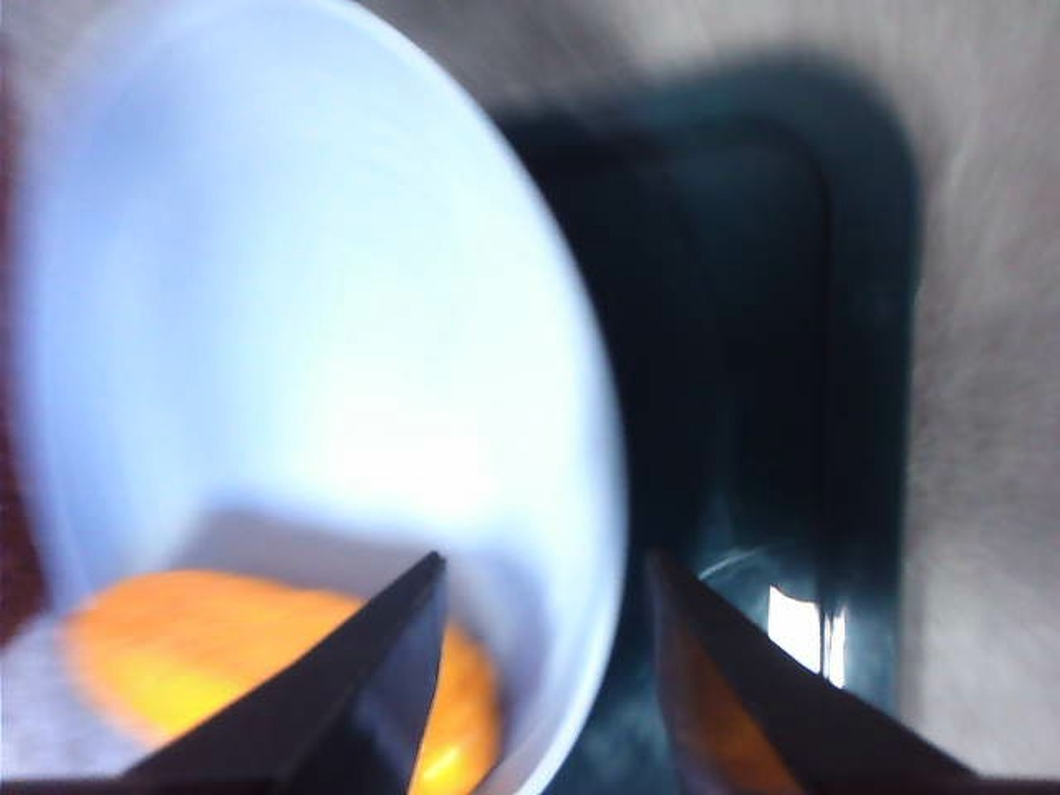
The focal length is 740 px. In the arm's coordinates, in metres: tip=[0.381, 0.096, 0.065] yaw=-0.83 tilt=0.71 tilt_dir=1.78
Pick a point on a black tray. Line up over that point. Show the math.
Black tray: at (734, 206)
Going straight down, the gripper lands at: (610, 552)
Error right in the image ≈ 0.018 m
Error up in the image ≈ 0.065 m
Image right, in the arm's axes = (cos(yaw), sin(yaw)) = (cos(-0.83), sin(-0.83)) = (0.675, -0.738)
Image up, in the arm's axes = (-sin(yaw), cos(yaw)) = (0.738, 0.675)
Move = error right * image right + error up * image up = 0.018 * (0.675, -0.738) + 0.065 * (0.738, 0.675) = (0.060, 0.031) m
New position = tip + move = (0.381, 0.096) + (0.060, 0.031) = (0.441, 0.127) m
Distance to move = sqrt(0.060^2 + 0.031^2) = 0.068 m
Lined up before moving (within 0.02 m)? 0.068 >= 0.02, so no
